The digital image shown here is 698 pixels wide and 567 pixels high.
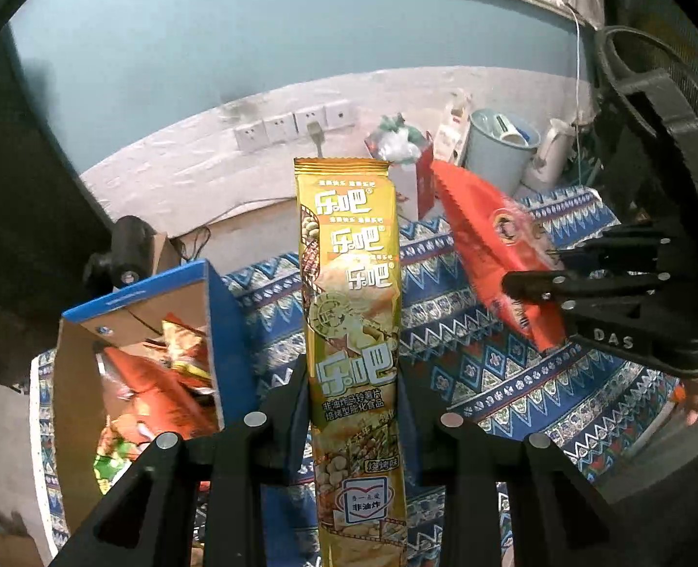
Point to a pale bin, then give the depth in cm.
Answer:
(494, 148), 71.7 cm

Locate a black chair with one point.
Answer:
[643, 8]

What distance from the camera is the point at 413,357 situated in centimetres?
30.7

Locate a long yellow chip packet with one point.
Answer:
[353,299]

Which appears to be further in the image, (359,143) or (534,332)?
(359,143)

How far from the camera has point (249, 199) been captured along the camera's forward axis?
88.6 cm

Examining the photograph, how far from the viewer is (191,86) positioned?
536mm

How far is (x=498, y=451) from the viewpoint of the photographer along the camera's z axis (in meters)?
0.06

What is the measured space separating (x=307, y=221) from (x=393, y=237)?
0.03 meters

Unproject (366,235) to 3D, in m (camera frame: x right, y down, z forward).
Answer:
(0.006, -0.017, 0.106)

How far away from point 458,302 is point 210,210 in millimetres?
817

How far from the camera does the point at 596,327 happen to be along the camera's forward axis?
7.9 centimetres

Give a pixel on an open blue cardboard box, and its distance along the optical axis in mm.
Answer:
(226, 313), 271 mm

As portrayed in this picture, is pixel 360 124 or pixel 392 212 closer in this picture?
pixel 392 212

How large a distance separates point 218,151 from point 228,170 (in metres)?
0.07

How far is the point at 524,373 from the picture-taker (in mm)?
290

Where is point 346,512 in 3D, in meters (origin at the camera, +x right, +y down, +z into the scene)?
(-0.001, 0.086, 0.088)

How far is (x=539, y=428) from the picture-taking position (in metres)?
0.25

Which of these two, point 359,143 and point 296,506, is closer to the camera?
point 296,506

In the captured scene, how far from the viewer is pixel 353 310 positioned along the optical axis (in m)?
0.10

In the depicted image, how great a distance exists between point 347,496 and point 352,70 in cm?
84.0
